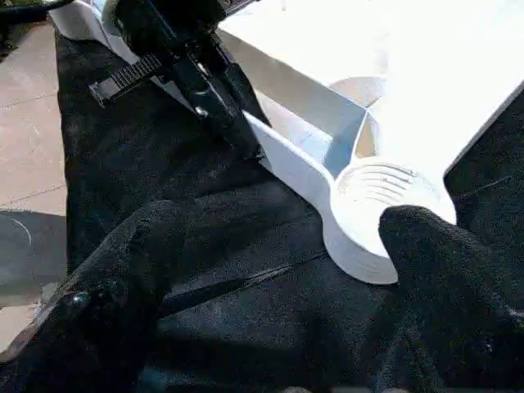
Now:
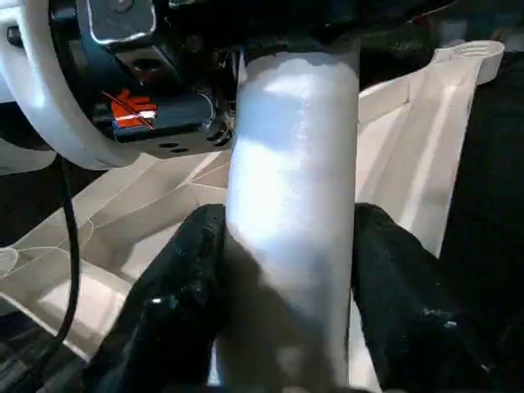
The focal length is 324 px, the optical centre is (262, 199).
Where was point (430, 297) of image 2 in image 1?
on the gripper
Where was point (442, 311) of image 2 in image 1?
on the gripper
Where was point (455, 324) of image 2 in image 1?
on the gripper
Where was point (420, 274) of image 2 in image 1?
on the gripper
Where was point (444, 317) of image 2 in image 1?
on the gripper
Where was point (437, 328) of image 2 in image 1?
on the gripper
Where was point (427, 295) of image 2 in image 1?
on the gripper
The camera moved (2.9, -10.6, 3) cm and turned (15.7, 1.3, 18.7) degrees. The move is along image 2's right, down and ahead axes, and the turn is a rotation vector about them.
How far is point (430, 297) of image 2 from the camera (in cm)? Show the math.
Same point in image 1: it moves with the camera, so can't triangulate
Depth ≈ 6.4 cm
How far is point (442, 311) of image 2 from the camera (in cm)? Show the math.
Same point in image 1: it moves with the camera, so can't triangulate
Depth ≈ 6.1 cm
